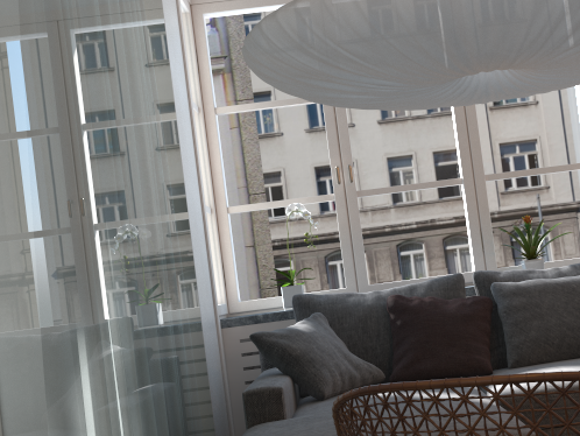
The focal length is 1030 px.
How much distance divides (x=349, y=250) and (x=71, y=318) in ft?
10.1

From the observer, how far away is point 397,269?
60.7 metres

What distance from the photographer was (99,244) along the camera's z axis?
2849mm

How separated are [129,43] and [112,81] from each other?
1.40 ft

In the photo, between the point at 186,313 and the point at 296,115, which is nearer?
the point at 186,313

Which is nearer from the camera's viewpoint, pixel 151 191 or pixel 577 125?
pixel 151 191

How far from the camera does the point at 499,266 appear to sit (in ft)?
191

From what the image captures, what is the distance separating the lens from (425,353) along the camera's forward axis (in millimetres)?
4499

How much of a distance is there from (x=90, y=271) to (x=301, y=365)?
5.78 feet

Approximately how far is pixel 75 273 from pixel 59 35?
63cm

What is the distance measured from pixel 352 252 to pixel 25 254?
3.37 meters

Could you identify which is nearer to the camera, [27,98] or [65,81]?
[27,98]

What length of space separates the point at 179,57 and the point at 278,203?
981 mm

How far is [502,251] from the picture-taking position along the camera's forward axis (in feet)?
191

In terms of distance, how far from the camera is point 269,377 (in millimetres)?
4293

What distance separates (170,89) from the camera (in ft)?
14.8

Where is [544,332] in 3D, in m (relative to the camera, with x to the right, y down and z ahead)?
(1.13, 0.51, 4.48)

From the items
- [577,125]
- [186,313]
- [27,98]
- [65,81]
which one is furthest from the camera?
[577,125]

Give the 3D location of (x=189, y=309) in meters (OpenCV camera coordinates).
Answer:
(-0.40, 0.37, 4.22)

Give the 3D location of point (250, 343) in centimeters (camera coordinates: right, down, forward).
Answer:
(-19, 62, 512)

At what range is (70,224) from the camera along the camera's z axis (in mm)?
2579

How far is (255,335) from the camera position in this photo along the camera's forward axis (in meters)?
4.39

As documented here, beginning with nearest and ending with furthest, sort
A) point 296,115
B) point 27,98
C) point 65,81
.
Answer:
point 27,98 < point 65,81 < point 296,115
